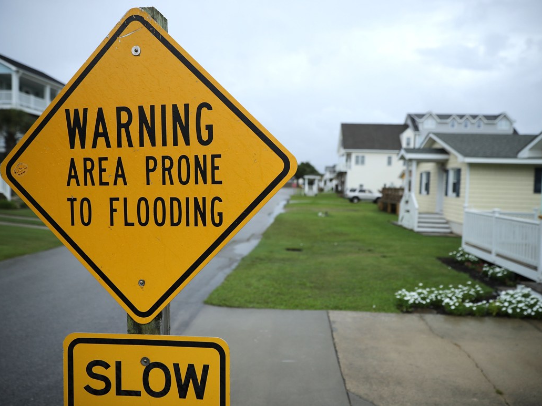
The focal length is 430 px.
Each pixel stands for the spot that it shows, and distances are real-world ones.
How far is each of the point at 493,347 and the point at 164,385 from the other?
536cm

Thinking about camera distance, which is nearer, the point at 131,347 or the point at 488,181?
the point at 131,347

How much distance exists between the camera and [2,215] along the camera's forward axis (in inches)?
801

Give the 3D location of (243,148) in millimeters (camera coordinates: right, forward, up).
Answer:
(-110, 1696, 215)

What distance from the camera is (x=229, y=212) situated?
1699 mm

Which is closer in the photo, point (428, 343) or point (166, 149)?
point (166, 149)

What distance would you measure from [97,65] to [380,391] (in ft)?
13.5

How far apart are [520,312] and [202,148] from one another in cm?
710

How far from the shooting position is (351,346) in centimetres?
563

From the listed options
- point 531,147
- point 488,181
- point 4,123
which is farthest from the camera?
point 4,123

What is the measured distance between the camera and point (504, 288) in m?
8.85

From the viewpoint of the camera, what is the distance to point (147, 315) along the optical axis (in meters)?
1.73

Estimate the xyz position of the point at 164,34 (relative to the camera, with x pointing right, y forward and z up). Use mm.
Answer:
(-432, 1739, 682)

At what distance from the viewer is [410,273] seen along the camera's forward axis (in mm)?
10278

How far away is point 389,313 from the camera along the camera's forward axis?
279 inches

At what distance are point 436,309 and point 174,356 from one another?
21.9 feet

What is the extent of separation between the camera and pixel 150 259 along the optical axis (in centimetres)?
174

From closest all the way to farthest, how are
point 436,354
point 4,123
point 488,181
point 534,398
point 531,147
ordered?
point 534,398 < point 436,354 < point 531,147 < point 488,181 < point 4,123

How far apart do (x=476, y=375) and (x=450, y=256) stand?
28.9ft

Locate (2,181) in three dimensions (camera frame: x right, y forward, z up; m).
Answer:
(-16.02, 25.56, 1.26)

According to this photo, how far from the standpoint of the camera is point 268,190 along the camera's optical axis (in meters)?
1.68

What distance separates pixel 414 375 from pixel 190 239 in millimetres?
4032
